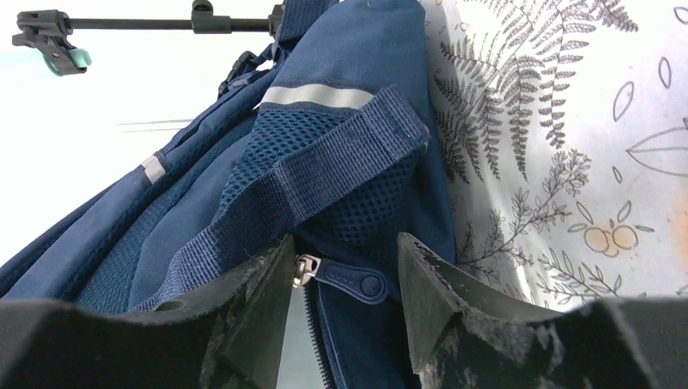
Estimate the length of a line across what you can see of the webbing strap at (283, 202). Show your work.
True span: about 12.1 cm
Edges: (159, 288), (415, 112)
Span in the image = sqrt((415 - 159)^2 + (288 - 112)^2) = 311 px
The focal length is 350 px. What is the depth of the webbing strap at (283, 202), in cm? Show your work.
Depth = focal length * true span / span in the image = 350 * 12.1 / 311 = 13.6 cm
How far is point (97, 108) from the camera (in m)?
0.769
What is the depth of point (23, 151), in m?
0.795
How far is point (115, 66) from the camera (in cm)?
65.6
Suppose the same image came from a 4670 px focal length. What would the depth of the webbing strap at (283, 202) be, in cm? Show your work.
Depth = focal length * true span / span in the image = 4670 * 12.1 / 311 = 181.7 cm
